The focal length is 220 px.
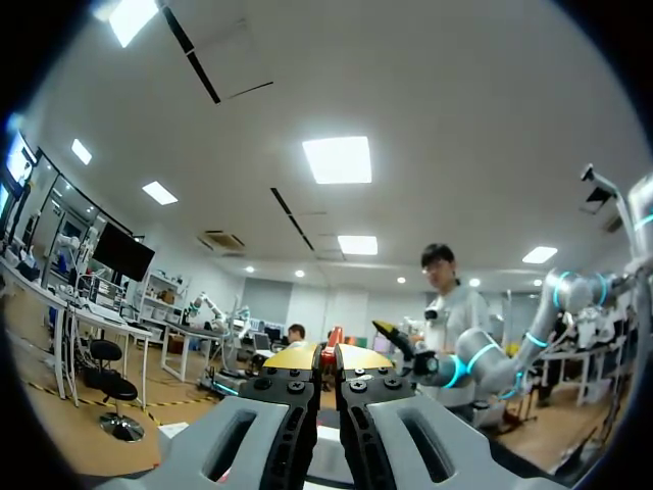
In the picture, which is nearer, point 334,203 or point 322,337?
point 334,203

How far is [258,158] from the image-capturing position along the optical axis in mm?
2030

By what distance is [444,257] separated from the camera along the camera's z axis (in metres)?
1.034

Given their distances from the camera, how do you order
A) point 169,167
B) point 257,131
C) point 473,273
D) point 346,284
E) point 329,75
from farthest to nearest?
point 346,284, point 473,273, point 169,167, point 257,131, point 329,75

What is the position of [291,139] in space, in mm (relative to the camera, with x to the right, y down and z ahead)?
(-369, -1046, 1774)

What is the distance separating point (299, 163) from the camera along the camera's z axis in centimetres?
207.3

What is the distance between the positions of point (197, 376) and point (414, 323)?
126.08 inches

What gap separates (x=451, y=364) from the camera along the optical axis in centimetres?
46.2

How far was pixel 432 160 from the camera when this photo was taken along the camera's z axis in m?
1.777

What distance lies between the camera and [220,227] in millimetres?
3561

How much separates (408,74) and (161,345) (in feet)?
18.689

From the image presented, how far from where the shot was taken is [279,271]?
507.2 centimetres

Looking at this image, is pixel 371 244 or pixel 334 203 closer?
pixel 334 203

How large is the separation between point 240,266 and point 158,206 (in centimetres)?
261.6

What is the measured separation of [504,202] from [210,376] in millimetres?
4548

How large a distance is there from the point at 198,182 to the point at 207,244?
7.503 feet

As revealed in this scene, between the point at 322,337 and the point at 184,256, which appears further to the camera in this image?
the point at 322,337

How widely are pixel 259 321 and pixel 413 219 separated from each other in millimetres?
4808

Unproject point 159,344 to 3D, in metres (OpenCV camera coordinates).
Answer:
(-3.672, 1.961, 3.219)

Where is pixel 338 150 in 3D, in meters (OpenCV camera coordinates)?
(0.062, -0.923, 1.797)

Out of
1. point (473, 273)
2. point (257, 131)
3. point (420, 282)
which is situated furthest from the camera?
point (420, 282)

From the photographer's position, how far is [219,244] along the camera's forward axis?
4.231 metres

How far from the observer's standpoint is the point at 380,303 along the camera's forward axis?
17.068ft
